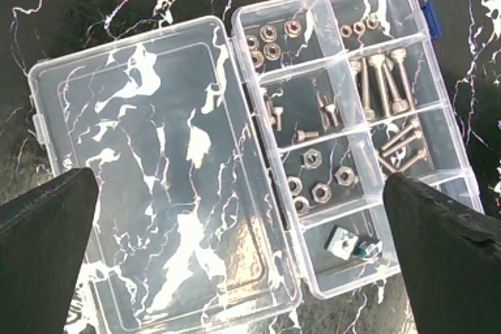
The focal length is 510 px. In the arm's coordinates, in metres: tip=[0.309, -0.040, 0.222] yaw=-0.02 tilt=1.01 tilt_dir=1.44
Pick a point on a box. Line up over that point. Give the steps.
Box: pixel (206, 240)
Where the gripper would land: (188, 189)
Gap right in the picture ~ 0.014 m
Gap up in the picture ~ -0.035 m
Picture right, in the arm's axes = (cos(yaw), sin(yaw)) = (cos(-0.02), sin(-0.02)) = (1.000, -0.020)
Picture up, in the arm's axes = (-sin(yaw), cos(yaw)) = (0.020, 1.000)
Move = gap right * picture right + gap up * picture up = 0.014 * (1.000, -0.020) + (-0.035) * (0.020, 1.000) = (0.013, -0.035) m
Goal = tip + move = (0.309, -0.040) + (0.013, -0.035) = (0.322, -0.075) m
Length of the move = sqrt(0.013**2 + (-0.035)**2) = 0.037 m
Lined up already (within 0.02 m)? 0.037 >= 0.02, so no
